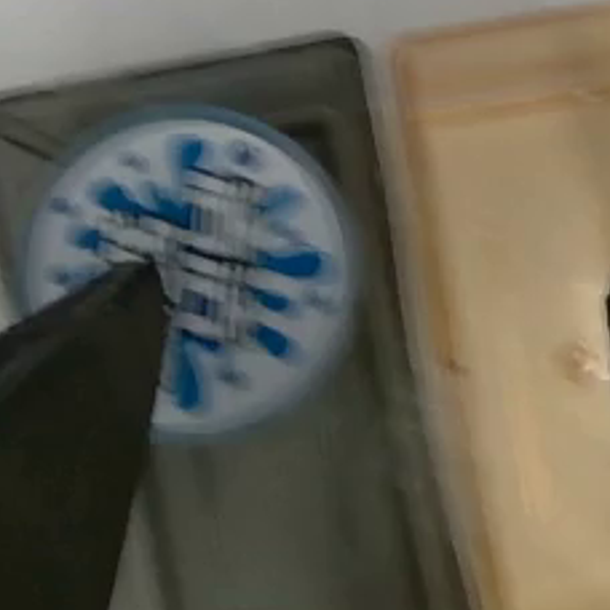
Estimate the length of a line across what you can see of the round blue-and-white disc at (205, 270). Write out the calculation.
Real span ≈ 6.4 cm
Opposite edges: (79, 146), (319, 382)
Span in the image = √((319 − 79)² + (382 − 146)²) = 337 px
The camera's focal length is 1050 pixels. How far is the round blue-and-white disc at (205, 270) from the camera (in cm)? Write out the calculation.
Distance from the camera = focal length × real span / span in the image = 1050 × 6.4 / 337 = 19.9 cm
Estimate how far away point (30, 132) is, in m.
0.202
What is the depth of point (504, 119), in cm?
27.9
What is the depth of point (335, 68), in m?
0.212
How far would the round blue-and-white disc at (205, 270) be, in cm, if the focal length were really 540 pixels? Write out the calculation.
Distance from the camera = focal length × real span / span in the image = 540 × 6.4 / 337 = 10.3 cm
